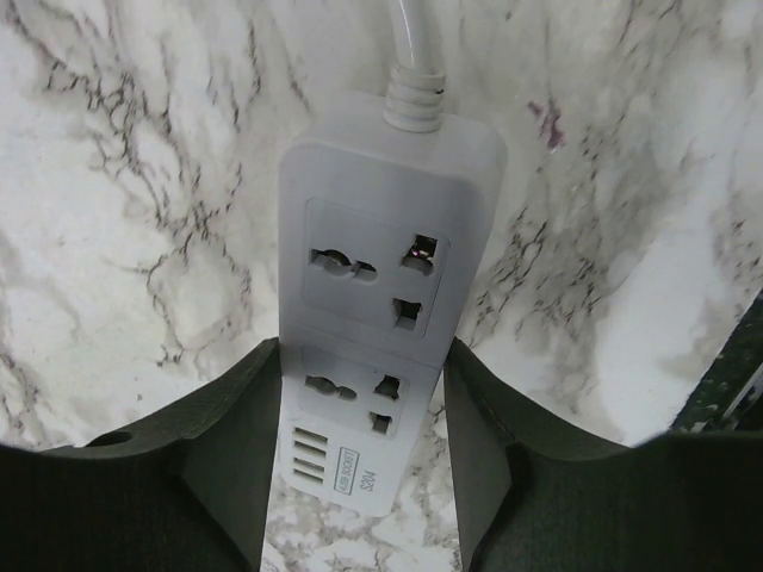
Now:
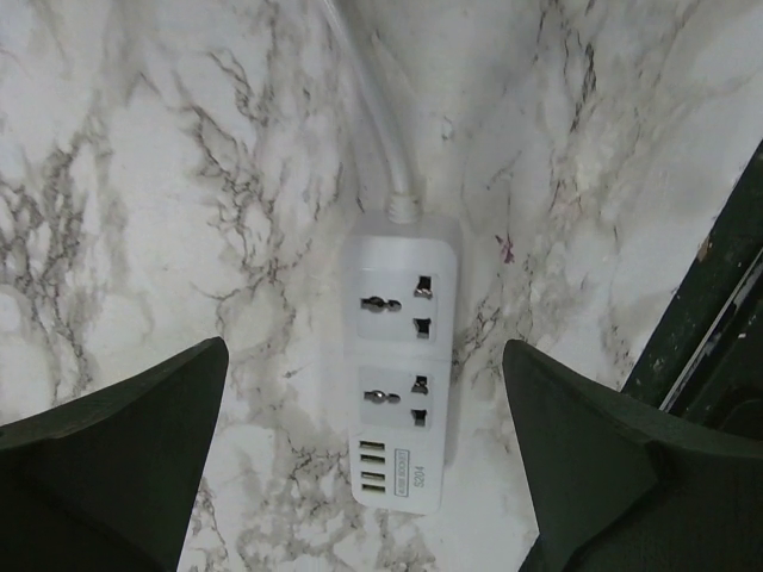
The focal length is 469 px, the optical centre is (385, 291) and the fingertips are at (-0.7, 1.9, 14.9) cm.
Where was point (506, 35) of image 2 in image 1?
out of view
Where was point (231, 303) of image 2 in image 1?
[163, 275]
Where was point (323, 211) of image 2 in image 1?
[245, 115]
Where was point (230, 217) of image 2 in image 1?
[116, 151]
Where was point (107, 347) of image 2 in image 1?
[38, 352]
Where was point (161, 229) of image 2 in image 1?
[30, 187]
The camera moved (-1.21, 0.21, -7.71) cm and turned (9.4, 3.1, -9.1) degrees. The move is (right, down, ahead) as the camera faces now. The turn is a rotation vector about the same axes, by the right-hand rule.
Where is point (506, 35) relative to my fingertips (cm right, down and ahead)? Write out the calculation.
Match in image 1: out of view, so can't triangulate
Estimated depth ≈ 17.1 cm
Right of the camera ≈ 4.5 cm
Down from the camera ≈ -9.5 cm
Offset = (right, down, depth) - fingertips = (4.5, -9.5, 17.1) - (-0.7, 1.9, 14.9) = (5.2, -11.4, 2.2) cm
Between the fingers? no
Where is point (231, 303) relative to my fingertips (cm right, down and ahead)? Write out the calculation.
Match in image 1: (163, 275)
Lens distortion: small
Corrected for the turn = (163, 275) rotated by (-9.4, -3.1, 9.1) degrees = (130, 314)
Shift in x = 130 - 231 = -101 px
Pixels from centre = 130 - 385 = -255 px
Depth = (focal length · move right - pixels from centre · move ahead) / shift = (469 · (-1.21) - (-255) · (-7.71)) / (-101) = (-567.49 - 1966.05) / (-101) = -2533.54 / (-101) = 25.1 cm
Right of the camera = (x - centre x) · depth / focal length = (231 - 385) · 25.1 / 469 = -8.2 cm
Down from the camera = (y - centre y) · depth / focal length = (303 - 291) · 25.1 / 469 = 0.6 cm
Offset = (right, down, depth) - fingertips = (-8.2, 0.6, 25.1) - (-0.7, 1.9, 14.9) = (-7.5, -1.3, 10.2) cm
Between the fingers? no
